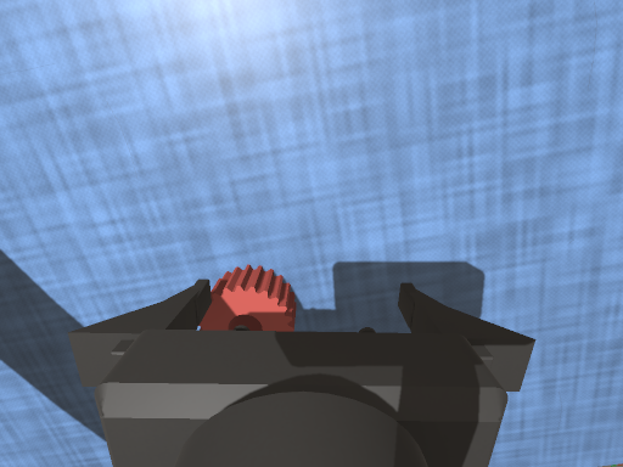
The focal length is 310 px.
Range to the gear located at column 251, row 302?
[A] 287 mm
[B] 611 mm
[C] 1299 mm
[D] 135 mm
D
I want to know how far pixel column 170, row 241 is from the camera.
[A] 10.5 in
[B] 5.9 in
B
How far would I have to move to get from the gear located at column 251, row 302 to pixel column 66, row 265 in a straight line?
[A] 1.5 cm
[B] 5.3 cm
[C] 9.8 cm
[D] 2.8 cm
C
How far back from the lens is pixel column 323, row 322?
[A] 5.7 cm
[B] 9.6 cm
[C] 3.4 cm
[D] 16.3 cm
D
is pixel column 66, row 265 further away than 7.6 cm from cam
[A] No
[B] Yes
B
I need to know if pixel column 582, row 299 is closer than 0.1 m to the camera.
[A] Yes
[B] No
B
